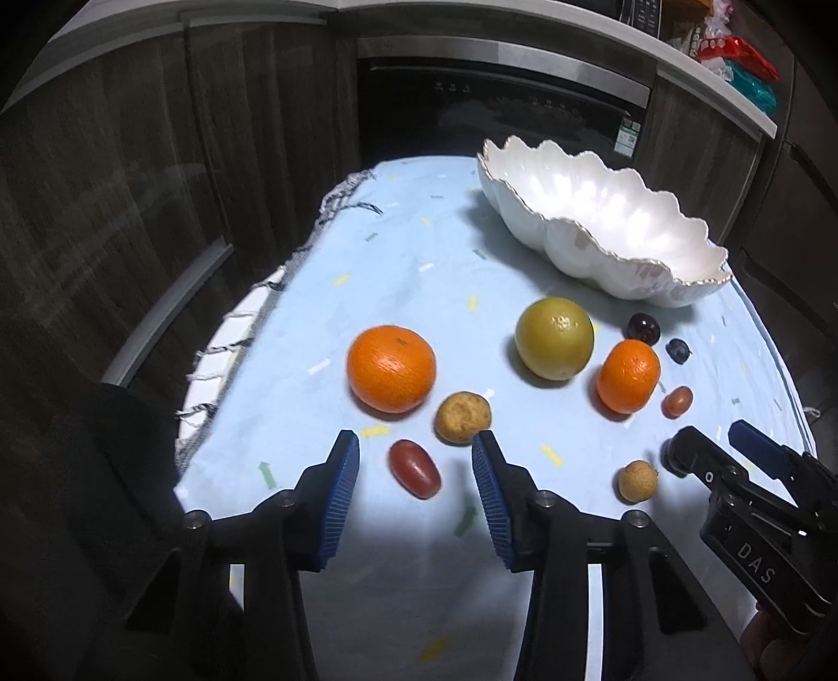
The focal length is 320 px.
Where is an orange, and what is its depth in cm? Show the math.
Pixel: (392, 368)
Edge pixels: (346, 370), (436, 370)
Size in pixels = 436 - 346 = 90 px
True size ≈ 4.2 cm
Depth = focal length * true size / size in pixels = 320 * 4.2 / 90 = 14.9 cm
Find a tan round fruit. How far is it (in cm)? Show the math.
Pixel: (464, 417)
Edge pixels: (438, 437), (484, 398)
Size in pixels = sqrt((484 - 438)^2 + (437 - 398)^2) = 60 px
True size ≈ 2.8 cm
Depth = focal length * true size / size in pixels = 320 * 2.8 / 60 = 14.9 cm
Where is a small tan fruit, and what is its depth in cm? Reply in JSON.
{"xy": [637, 480], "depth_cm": 12.3}
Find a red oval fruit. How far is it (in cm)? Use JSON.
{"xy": [413, 467], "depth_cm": 13.3}
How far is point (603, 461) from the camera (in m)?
0.146
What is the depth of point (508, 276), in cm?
23.7
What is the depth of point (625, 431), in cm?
15.7
